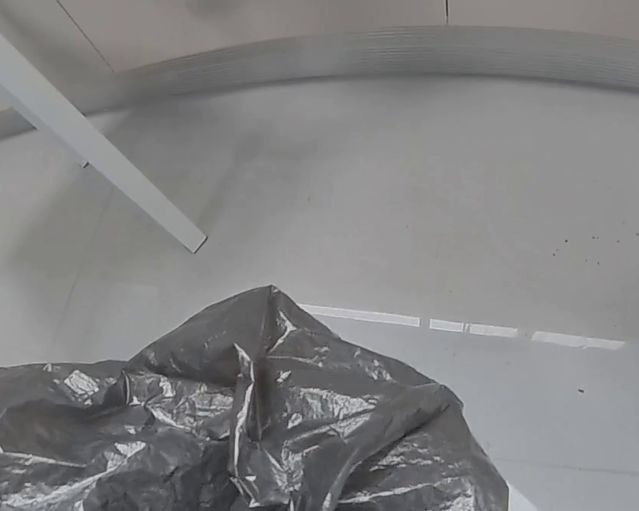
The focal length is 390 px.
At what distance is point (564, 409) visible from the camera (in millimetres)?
297

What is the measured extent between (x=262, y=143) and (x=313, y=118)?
0.075 meters

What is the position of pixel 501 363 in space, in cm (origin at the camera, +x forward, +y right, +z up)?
(32.8, 16.4, -9.3)

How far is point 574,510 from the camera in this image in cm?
25.7

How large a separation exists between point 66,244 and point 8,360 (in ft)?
0.653

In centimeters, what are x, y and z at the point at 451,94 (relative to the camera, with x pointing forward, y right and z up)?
(48.4, 16.9, 20.6)

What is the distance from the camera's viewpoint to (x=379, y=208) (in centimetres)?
42.9

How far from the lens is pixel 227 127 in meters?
0.553

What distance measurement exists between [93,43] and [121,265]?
1.029 feet

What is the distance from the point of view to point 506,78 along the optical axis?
1.567ft

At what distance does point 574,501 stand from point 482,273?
0.220m

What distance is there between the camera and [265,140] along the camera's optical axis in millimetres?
521

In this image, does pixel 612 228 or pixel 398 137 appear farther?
pixel 398 137

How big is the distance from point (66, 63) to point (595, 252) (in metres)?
0.723

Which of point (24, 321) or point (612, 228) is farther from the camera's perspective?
point (24, 321)

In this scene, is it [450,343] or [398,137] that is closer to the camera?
[450,343]

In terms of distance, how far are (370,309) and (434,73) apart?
0.338m

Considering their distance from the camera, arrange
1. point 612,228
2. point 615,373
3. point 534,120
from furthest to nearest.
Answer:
point 534,120 > point 612,228 > point 615,373

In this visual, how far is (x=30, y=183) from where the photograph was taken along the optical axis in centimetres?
64.6

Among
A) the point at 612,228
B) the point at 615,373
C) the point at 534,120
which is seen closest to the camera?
the point at 615,373

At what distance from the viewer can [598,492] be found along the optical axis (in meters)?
0.258

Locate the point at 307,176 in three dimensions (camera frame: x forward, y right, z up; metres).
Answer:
(0.474, -0.014, 0.094)

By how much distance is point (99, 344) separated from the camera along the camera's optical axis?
438 mm
